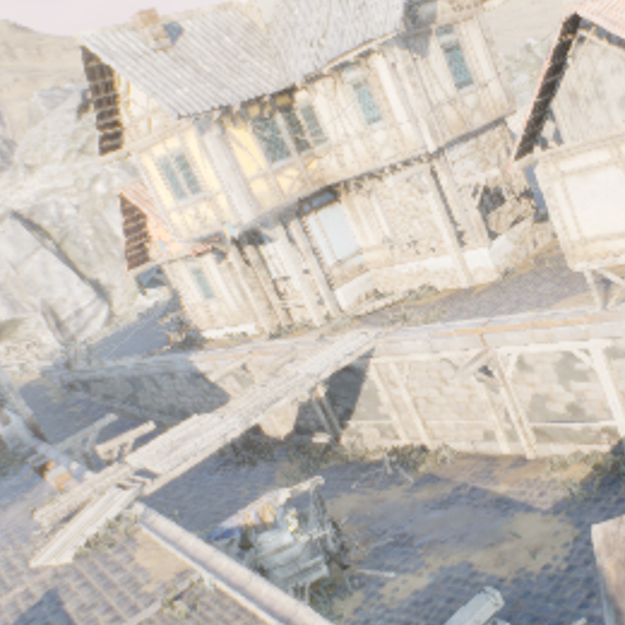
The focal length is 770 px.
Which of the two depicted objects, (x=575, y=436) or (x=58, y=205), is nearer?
(x=575, y=436)

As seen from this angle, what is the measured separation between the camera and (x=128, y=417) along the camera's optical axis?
34141mm

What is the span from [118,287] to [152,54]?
40414mm

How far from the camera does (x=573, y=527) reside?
14.4 metres

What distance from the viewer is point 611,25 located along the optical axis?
1447 cm

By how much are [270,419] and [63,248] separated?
41.1 metres

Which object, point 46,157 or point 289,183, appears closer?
point 289,183

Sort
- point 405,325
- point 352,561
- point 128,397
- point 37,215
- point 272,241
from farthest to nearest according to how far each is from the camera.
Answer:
point 37,215
point 128,397
point 272,241
point 405,325
point 352,561

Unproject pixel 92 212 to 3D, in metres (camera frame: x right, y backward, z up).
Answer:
(-15.47, -62.74, 7.49)

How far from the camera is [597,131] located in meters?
16.5

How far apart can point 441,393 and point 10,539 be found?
9.96m

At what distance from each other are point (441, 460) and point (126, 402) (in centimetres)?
1818

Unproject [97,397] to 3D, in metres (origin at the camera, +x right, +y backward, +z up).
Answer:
(-8.79, -36.44, -3.68)

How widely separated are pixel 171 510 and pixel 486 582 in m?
13.5

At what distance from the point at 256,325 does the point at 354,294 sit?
5032 millimetres

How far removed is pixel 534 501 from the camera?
15.9 m

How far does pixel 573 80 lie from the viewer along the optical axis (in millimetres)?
16499

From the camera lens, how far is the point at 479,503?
55.5 ft

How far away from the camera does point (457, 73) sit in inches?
822

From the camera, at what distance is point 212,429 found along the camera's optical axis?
18625 mm

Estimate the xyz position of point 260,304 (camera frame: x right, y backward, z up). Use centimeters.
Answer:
(-141, -2594, 29)

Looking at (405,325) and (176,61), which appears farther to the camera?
(176,61)

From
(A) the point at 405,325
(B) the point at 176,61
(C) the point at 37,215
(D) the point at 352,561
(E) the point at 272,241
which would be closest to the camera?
(D) the point at 352,561
